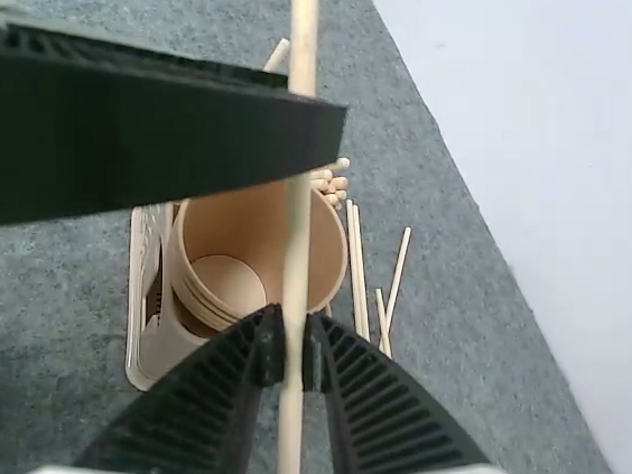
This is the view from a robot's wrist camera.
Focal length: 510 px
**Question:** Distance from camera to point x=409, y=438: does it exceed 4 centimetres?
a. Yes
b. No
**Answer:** a

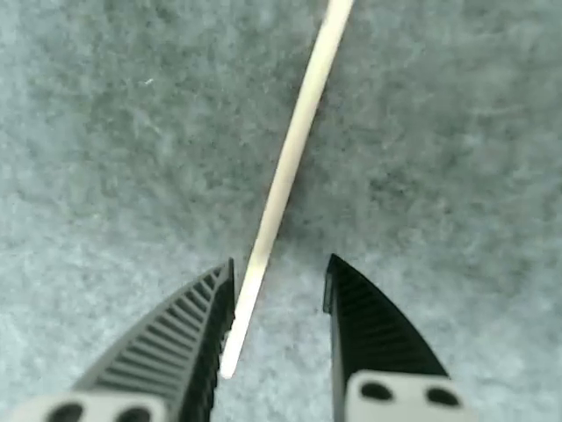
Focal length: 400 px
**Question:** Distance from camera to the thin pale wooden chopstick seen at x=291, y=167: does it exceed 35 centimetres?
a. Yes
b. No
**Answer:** b

